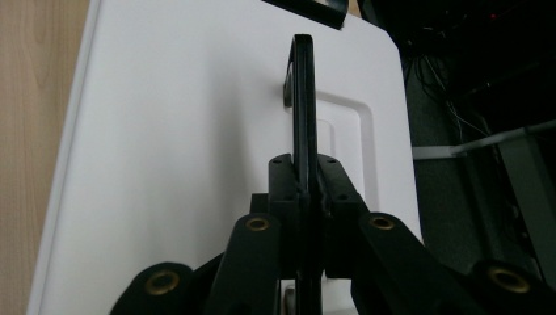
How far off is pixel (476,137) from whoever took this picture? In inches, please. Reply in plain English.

From the lens, pixel (476,137) is about 69.2 in away.

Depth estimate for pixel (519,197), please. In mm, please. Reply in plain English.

The distance from the camera to pixel (519,197) is 1357 mm.

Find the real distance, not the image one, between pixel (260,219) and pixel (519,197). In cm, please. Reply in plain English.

The distance from pixel (260,219) to pixel (519,197) is 174.5 cm.

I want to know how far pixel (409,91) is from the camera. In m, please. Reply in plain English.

From the viewpoint of this photo, pixel (409,91) is 1.602 m away.

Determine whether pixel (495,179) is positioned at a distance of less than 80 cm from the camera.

nope

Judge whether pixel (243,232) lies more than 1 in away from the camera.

yep

